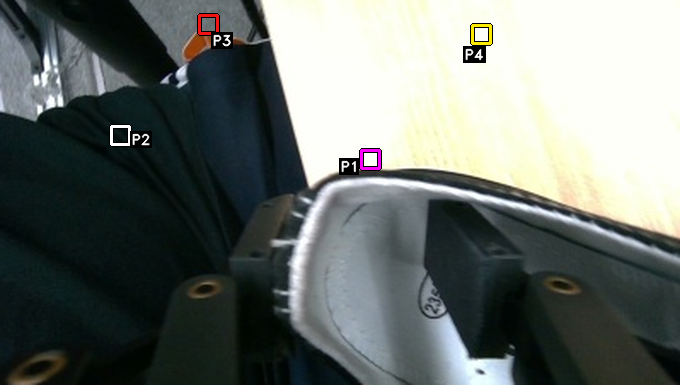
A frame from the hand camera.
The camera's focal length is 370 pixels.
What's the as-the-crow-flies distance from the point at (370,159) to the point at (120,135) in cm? 16.5 cm
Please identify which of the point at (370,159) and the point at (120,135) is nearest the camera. the point at (370,159)
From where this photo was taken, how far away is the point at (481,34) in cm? 13.5 cm
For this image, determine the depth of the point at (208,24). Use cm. 86.8 cm
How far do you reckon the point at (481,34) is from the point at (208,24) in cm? 88.4 cm
